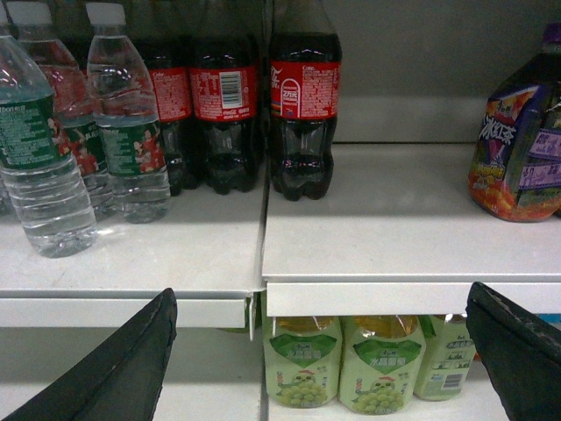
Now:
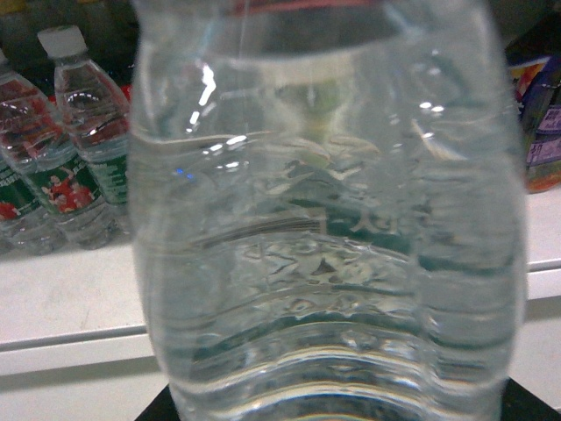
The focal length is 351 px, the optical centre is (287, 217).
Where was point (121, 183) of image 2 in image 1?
[128, 153]
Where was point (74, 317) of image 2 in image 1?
[52, 276]
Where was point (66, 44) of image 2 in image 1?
[105, 16]
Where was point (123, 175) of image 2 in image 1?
[131, 145]
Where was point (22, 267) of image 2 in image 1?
[12, 233]
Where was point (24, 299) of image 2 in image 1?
[5, 257]
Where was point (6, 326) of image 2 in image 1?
out of view
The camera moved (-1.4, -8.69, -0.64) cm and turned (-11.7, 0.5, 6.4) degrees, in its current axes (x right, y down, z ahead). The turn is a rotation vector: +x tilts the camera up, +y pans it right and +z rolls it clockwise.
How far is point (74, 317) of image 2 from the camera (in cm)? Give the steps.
In image 1: (52, 276)
Lens distortion: small
With the camera's turn undone = (52, 276) rotated by (11.7, -0.5, -6.4) degrees = (56, 230)
Parallax in y = 230 - 317 = -87 px
Pixels from centre = 230 - 217 = 13 px
Depth = (focal length · move down - pixels from centre · move ahead) / parallax = (351 · (-8.69) - 13 · (-0.64)) / (-87) = (-3050.19 - (-8.32)) / (-87) = -3041.87 / (-87) = 35.0 cm
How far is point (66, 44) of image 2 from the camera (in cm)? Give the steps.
In image 1: (105, 16)
Lens distortion: small
With the camera's turn undone = (105, 16) rotated by (11.7, -0.5, -6.4) degrees = (44, -68)
Parallax in y = -68 - 44 = -112 px
Pixels from centre = -68 - 217 = -285 px
Depth = (focal length · move down - pixels from centre · move ahead) / parallax = (351 · (-8.69) - (-285) · (-0.64)) / (-112) = (-3050.19 - 182.4) / (-112) = -3232.59 / (-112) = 28.9 cm
